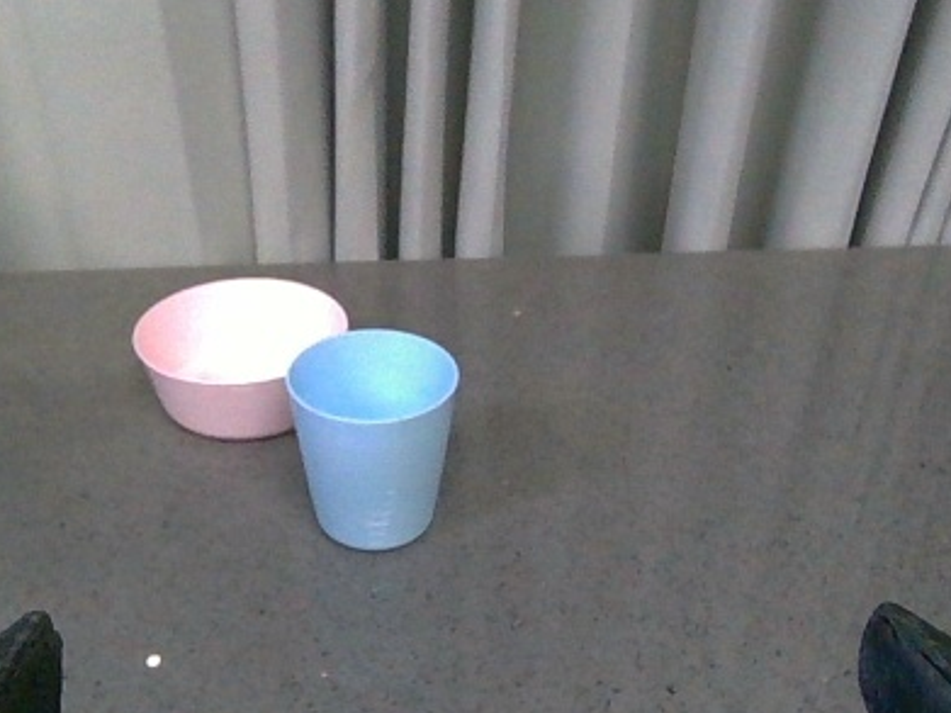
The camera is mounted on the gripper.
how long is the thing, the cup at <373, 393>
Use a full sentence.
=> In real life, the cup at <373, 393> is about 0.102 m long.
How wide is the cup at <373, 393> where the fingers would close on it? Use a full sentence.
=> From the image, the width of the cup at <373, 393> is estimated at 0.064 m.
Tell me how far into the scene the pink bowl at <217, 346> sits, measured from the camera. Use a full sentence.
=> The camera sees the pink bowl at <217, 346> at a depth of 0.582 m.
